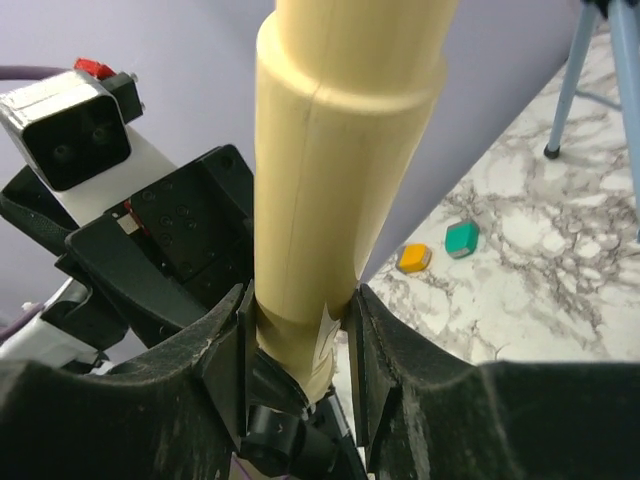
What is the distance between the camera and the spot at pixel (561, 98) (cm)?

40.4 cm

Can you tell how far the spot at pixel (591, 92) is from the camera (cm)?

56.2 cm

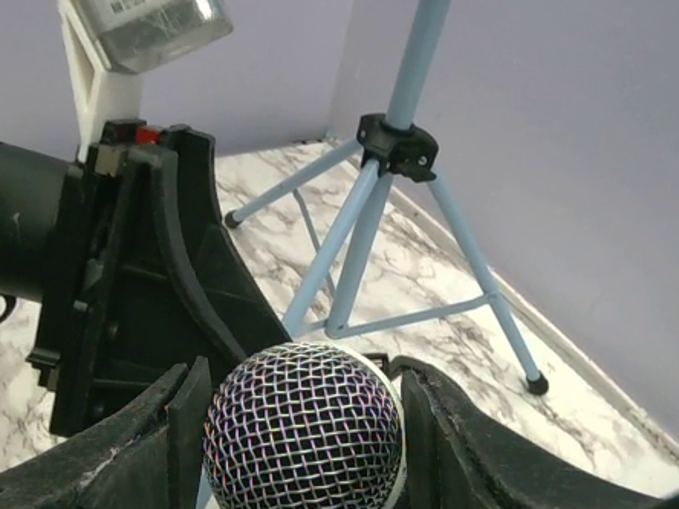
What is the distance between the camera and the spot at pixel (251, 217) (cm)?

74.2 cm

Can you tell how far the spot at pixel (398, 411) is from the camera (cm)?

13.7 cm

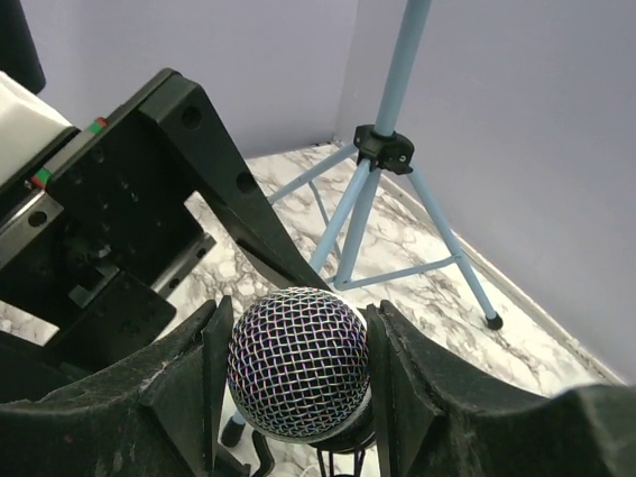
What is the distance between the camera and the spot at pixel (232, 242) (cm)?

64.9 cm

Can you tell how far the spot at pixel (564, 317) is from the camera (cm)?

62.7 cm

